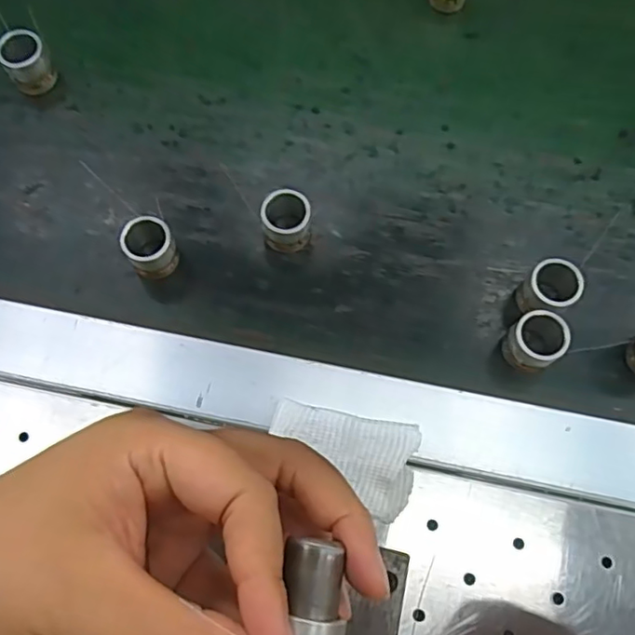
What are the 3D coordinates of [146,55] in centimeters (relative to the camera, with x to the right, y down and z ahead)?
(-10.1, -15.4, 35.3)

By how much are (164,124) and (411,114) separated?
0.141 metres

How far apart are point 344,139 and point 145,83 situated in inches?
4.77

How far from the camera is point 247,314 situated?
1.001 ft

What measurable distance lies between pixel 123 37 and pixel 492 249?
9.82 inches

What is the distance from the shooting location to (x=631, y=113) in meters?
0.347

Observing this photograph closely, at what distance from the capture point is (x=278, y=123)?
0.339 metres

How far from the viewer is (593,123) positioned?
0.343 metres

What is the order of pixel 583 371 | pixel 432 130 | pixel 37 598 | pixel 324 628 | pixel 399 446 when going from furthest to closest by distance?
pixel 432 130 > pixel 583 371 > pixel 399 446 > pixel 324 628 > pixel 37 598

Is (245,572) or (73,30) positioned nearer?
(245,572)

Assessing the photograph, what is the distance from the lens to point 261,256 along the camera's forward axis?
1.030 ft

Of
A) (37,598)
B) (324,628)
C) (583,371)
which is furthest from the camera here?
(583,371)

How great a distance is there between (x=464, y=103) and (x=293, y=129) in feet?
0.322

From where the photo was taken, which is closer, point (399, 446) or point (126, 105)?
point (399, 446)

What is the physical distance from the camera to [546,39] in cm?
36.0

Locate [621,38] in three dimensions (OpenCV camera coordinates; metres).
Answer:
(0.179, -0.164, 0.364)

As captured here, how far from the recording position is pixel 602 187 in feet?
1.078

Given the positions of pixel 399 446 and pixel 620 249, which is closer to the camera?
pixel 399 446

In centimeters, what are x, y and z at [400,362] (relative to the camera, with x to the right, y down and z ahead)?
(4.1, 2.3, 28.8)

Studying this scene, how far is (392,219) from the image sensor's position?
32.1 cm

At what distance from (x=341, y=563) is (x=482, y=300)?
171 millimetres

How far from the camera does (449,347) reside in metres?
0.291

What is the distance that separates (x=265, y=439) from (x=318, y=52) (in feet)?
0.840
